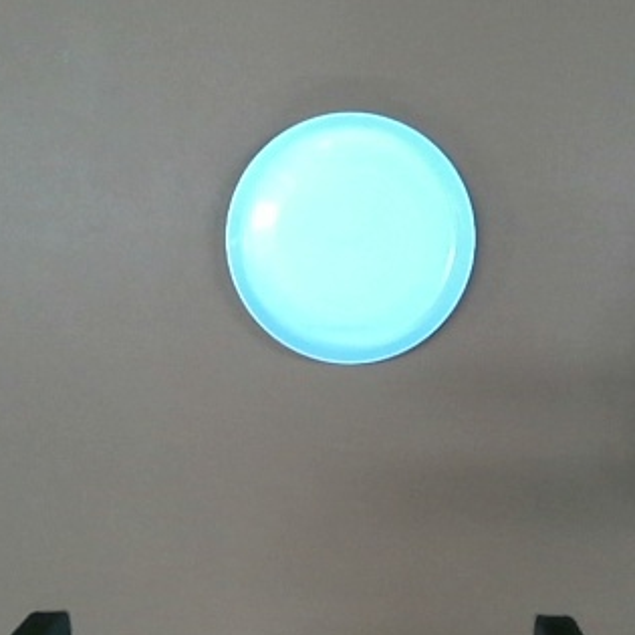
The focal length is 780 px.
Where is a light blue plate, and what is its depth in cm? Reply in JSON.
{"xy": [349, 234], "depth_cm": 59.5}
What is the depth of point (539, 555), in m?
0.635
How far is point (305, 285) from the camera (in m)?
0.598
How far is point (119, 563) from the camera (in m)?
0.626
